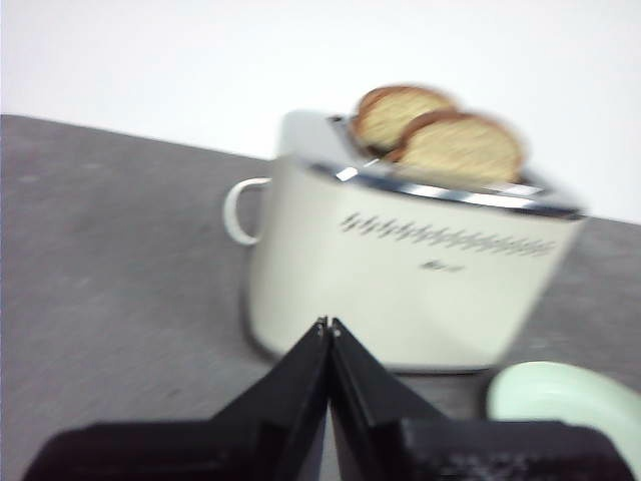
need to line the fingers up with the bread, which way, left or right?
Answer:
right
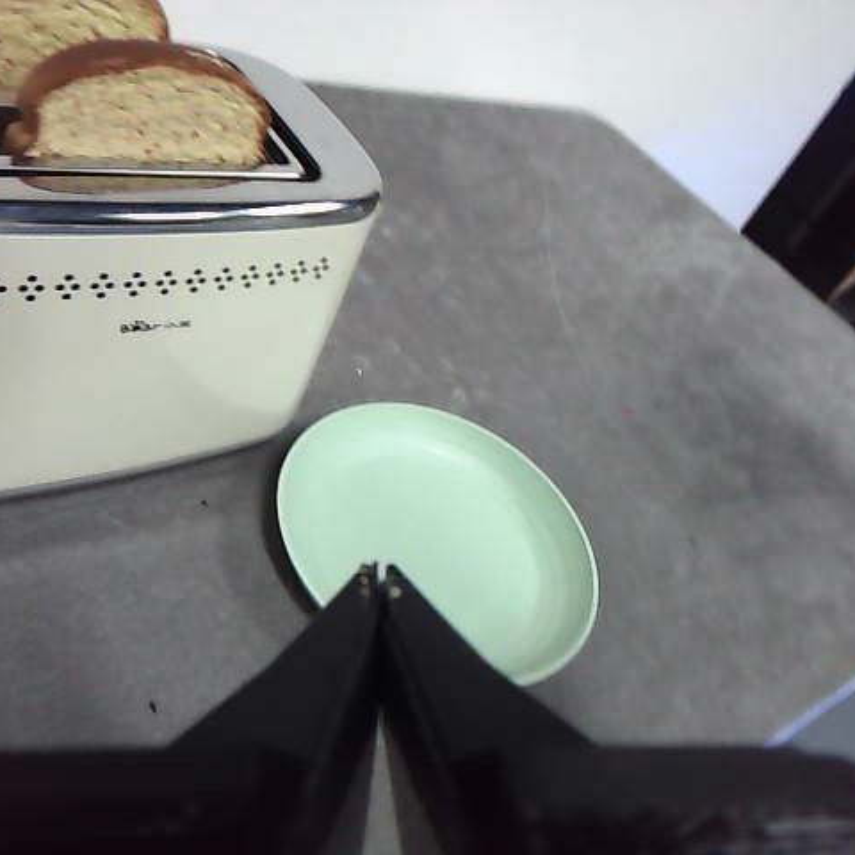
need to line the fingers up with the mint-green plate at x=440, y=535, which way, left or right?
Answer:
right
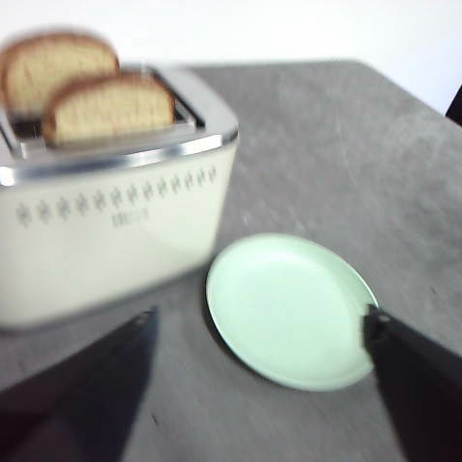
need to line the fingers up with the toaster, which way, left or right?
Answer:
left
